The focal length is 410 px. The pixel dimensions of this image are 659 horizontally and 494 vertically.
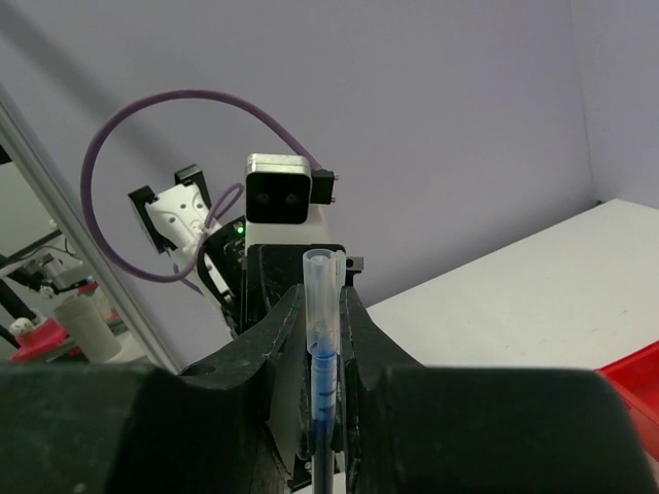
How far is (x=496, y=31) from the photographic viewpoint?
76.4 cm

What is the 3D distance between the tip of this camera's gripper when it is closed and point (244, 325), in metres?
0.123

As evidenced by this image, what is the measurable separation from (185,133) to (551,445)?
2.465 ft

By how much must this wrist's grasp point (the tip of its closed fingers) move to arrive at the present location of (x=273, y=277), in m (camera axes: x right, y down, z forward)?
(-0.033, 0.001, 0.091)

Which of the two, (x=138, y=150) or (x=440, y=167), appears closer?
(x=138, y=150)

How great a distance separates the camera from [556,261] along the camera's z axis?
745 millimetres

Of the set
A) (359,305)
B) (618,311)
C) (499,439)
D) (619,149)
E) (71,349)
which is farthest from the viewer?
(71,349)

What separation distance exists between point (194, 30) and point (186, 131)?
0.161 meters

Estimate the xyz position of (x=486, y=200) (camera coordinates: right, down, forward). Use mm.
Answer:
(319, -95, 869)

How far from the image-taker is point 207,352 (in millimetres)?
854

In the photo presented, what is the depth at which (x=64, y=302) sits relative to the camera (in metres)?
0.997

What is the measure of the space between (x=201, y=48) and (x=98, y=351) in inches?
32.03

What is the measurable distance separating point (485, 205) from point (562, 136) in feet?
0.730

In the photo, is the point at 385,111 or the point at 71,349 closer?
the point at 385,111

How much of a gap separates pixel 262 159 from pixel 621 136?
828mm

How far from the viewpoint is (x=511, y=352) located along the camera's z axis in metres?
0.587

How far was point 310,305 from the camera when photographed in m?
0.142

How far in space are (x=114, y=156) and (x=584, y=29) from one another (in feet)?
2.965

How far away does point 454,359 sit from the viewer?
61.8cm

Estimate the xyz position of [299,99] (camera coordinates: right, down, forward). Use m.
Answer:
(-0.070, -0.258, 0.719)

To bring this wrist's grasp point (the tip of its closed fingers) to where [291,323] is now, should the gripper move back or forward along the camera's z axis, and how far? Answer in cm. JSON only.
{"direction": "back", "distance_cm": 4.4}

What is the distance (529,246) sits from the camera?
0.825 m

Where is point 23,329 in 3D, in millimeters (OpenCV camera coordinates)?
(-944, 256, 1195)

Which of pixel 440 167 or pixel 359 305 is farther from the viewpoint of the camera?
pixel 440 167

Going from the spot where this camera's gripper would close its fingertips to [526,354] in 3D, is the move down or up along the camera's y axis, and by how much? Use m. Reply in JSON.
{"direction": "down", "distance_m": 0.139}

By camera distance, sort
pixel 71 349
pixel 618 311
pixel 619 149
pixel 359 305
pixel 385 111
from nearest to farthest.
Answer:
pixel 359 305, pixel 618 311, pixel 385 111, pixel 619 149, pixel 71 349

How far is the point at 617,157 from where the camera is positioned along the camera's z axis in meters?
0.827
